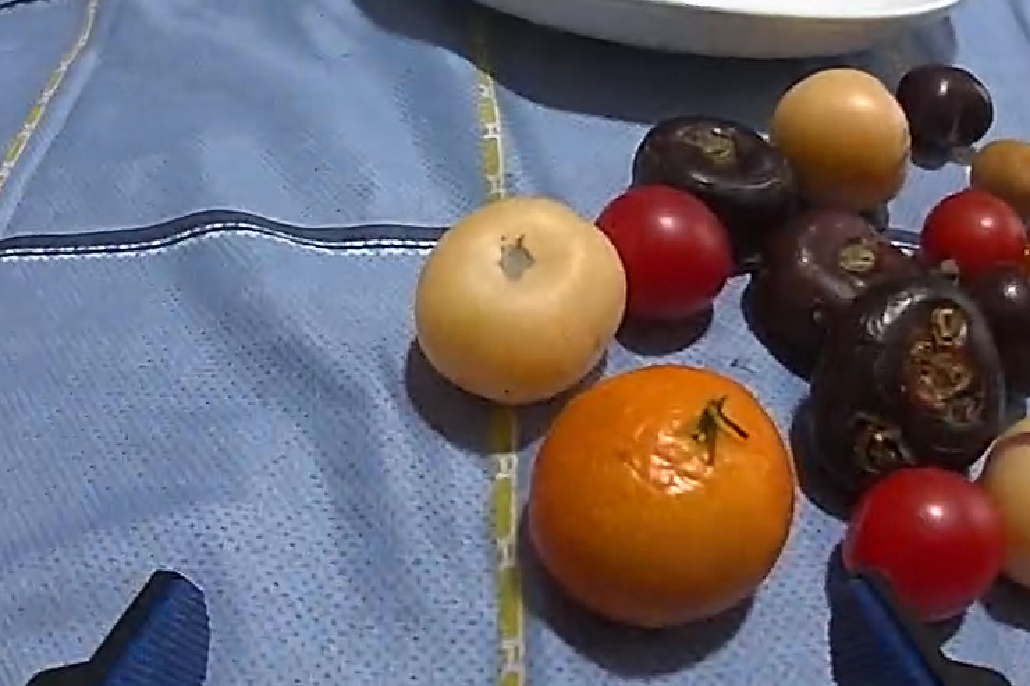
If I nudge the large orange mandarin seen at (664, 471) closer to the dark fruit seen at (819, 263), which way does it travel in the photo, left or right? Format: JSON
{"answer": "right"}

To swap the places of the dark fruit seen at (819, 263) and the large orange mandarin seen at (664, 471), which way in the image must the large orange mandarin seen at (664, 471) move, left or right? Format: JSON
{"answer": "right"}

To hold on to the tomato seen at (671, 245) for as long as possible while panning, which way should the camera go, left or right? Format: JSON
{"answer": "right"}

